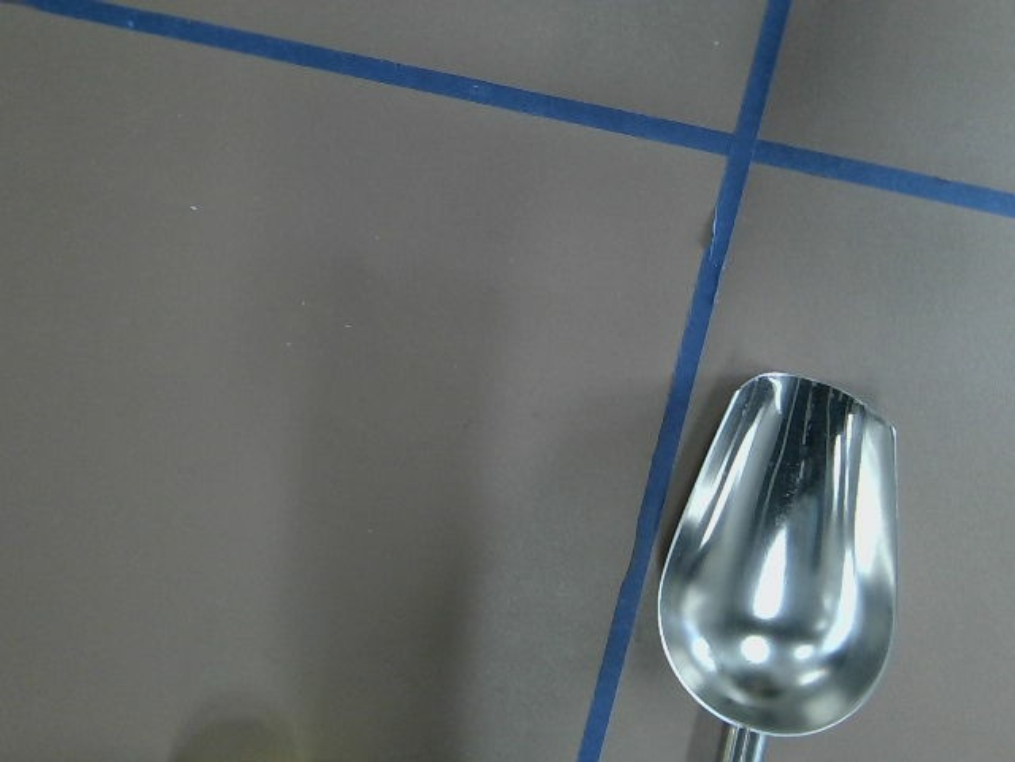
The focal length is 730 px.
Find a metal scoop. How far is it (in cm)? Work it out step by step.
Position in the image: (777, 591)
Edge pixels: (665, 567), (895, 567)
Size in the image = 895 − 665 = 230 px
True size ≈ 9.7 cm
Distance = focal length × true size ÷ size in the image = 730 × 9.7 ÷ 230 = 30.8 cm
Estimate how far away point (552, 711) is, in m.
0.348
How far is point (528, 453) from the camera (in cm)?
34.0
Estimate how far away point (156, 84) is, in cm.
33.9
